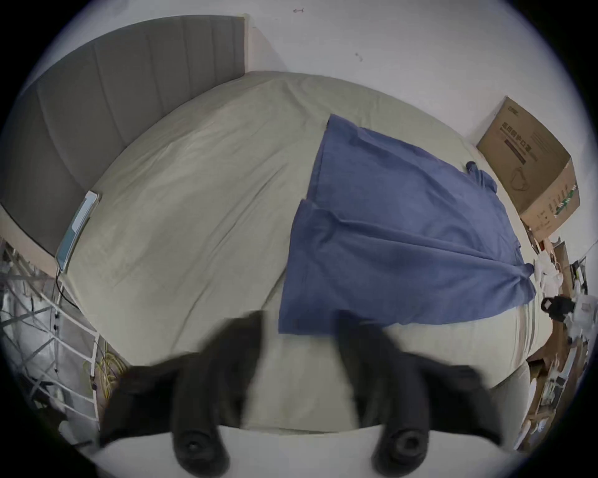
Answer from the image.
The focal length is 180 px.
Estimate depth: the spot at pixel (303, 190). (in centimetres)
The depth is 21.8 centimetres.
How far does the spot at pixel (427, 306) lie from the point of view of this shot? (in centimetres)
Estimated at 15.9 centimetres.
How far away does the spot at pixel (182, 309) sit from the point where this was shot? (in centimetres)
About 13.6 centimetres.
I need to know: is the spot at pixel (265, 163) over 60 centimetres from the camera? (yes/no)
no
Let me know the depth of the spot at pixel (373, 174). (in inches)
9.9 inches, roughly.
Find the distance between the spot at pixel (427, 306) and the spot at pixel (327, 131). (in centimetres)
roughly 33.3 centimetres
